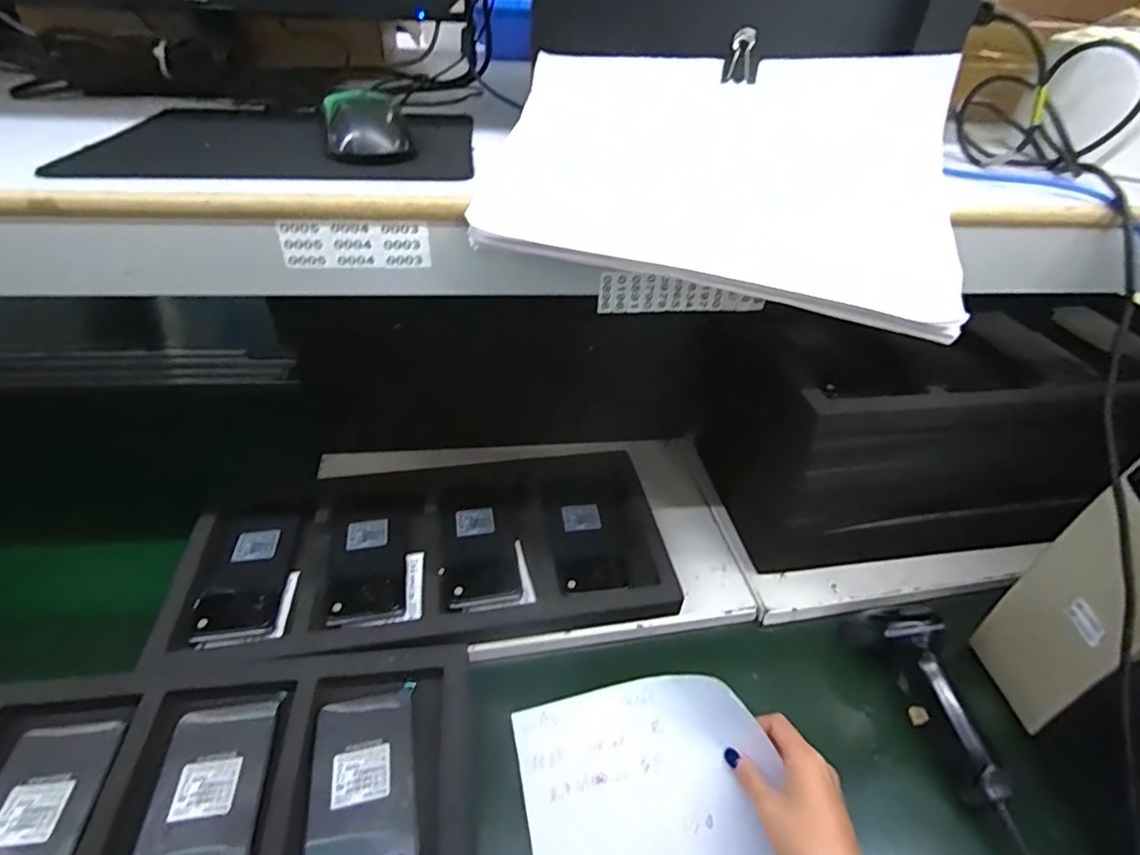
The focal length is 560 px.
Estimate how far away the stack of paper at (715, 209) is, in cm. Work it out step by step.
Edges: (464, 212), (950, 209)
True size ~ 32.2 cm
Apparent size = sqrt((950 - 464)**2 + (212 - 209)**2) = 486 px
Depth = focal length * true size / apparent size = 560 * 32.2 / 486 = 37.1 cm
